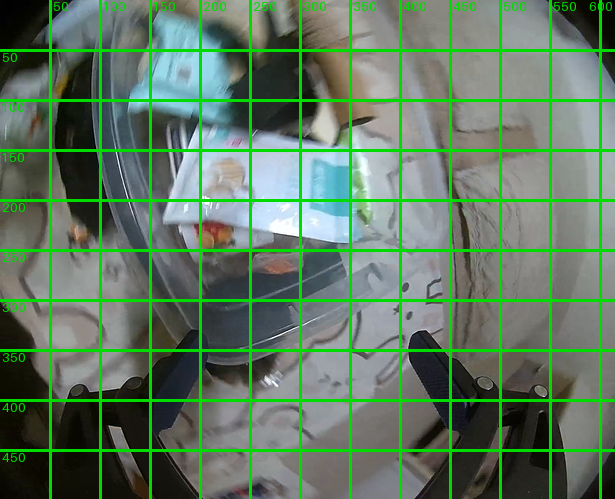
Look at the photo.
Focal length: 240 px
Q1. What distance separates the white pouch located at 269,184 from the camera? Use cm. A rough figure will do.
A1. About 17 cm.

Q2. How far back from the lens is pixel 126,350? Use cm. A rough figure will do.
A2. About 27 cm.

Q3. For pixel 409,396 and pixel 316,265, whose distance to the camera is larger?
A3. Pixel 409,396.

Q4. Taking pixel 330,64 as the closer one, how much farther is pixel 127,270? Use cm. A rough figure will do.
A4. About 8 cm.

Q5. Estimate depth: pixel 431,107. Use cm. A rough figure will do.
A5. About 42 cm.

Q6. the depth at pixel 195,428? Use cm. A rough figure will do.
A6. About 34 cm.

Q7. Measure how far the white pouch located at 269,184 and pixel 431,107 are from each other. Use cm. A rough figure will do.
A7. About 51 cm.

